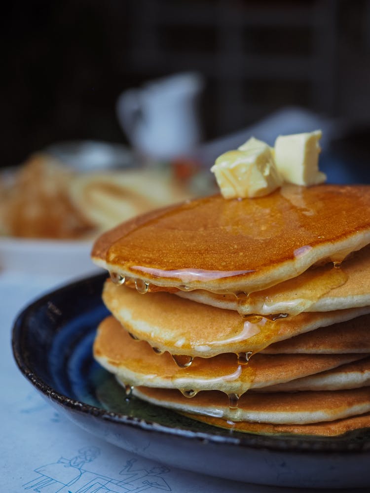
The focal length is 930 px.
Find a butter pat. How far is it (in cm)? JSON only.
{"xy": [247, 171], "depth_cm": 40.5}
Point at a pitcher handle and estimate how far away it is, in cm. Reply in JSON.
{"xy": [129, 111], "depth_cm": 79.9}
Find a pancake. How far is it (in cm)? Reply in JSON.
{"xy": [202, 369], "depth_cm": 38.7}
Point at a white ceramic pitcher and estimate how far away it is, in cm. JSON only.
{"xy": [163, 116], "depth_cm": 78.1}
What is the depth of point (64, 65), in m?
0.998
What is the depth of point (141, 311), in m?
0.398
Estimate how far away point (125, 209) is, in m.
0.556
